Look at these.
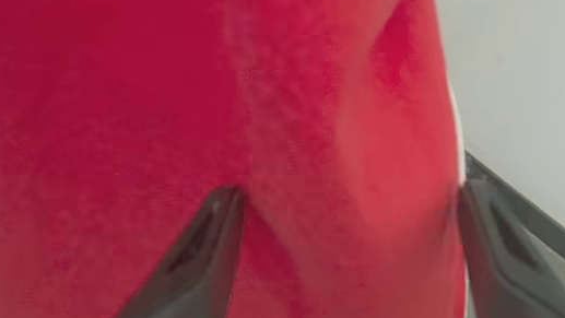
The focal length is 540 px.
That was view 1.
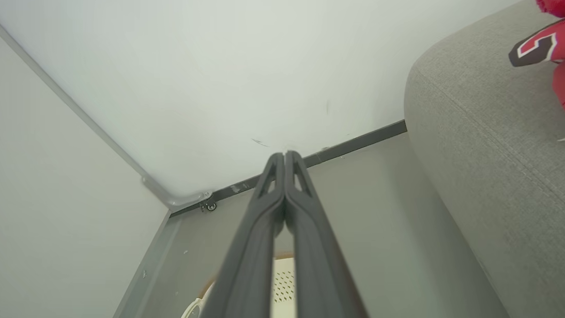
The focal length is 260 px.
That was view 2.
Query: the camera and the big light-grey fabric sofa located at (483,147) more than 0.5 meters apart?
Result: no
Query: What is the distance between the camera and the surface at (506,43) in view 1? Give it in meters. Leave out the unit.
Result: 0.743
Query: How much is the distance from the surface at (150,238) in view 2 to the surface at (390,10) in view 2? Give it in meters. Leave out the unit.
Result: 1.076
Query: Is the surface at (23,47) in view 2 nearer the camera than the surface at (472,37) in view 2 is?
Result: no
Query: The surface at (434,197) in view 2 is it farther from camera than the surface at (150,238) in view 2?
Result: no
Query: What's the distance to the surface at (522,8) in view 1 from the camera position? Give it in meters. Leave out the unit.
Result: 0.707
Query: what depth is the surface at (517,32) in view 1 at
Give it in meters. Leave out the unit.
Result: 0.724
